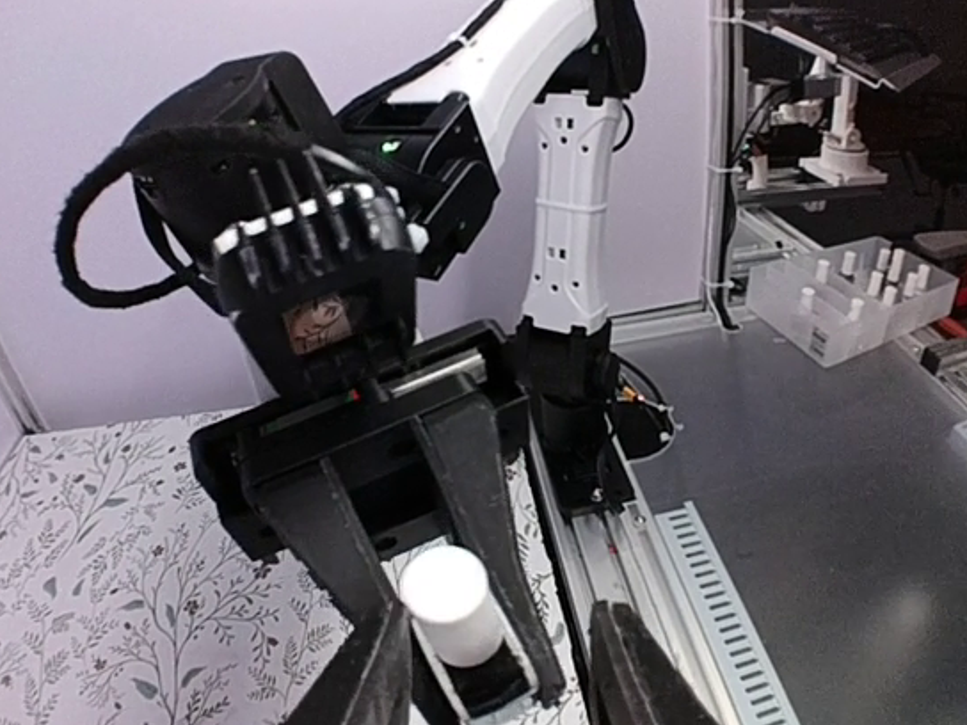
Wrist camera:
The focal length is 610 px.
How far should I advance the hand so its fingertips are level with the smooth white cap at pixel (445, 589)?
0.8 cm
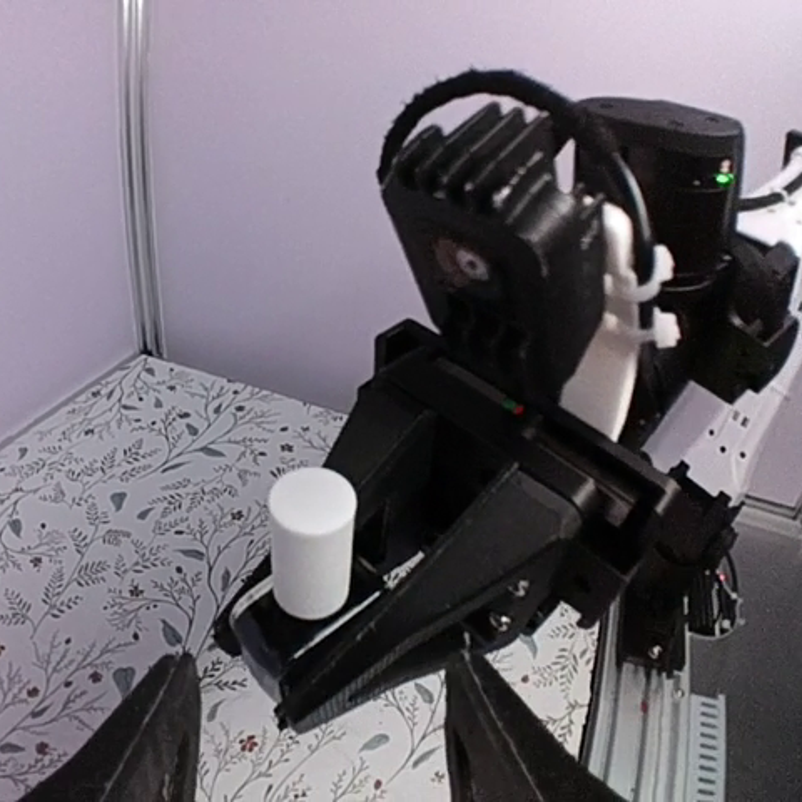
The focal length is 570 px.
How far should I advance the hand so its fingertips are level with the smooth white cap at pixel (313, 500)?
1.9 cm
